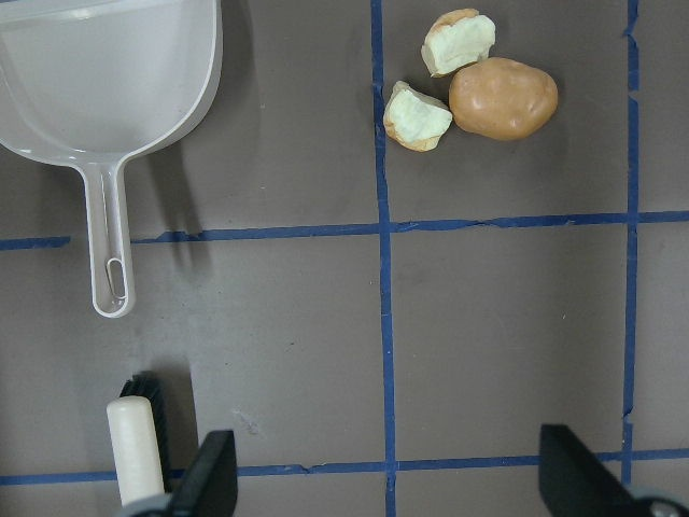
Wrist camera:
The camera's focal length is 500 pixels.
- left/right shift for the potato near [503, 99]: Right by 4.8 in
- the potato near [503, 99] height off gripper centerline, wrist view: Up by 6.4 in
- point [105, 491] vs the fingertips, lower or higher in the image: Lower
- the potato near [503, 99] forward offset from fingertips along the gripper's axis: 11.3 in
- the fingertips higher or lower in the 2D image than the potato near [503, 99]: Lower
